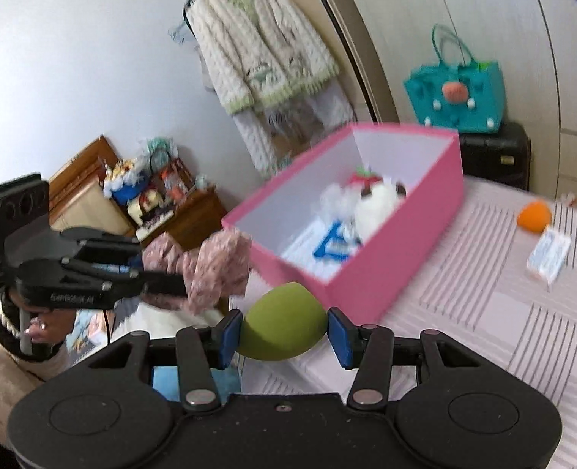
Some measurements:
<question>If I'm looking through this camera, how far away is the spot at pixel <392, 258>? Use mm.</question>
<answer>272 millimetres</answer>
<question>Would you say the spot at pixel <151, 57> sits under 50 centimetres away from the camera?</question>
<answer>No</answer>
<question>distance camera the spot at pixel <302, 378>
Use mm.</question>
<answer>275 millimetres</answer>
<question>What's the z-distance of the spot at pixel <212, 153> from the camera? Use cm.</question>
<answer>167.0 centimetres</answer>
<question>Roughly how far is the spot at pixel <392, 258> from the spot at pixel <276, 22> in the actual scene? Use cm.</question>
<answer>121.9 centimetres</answer>
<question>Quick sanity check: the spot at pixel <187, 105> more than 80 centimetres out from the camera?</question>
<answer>Yes</answer>
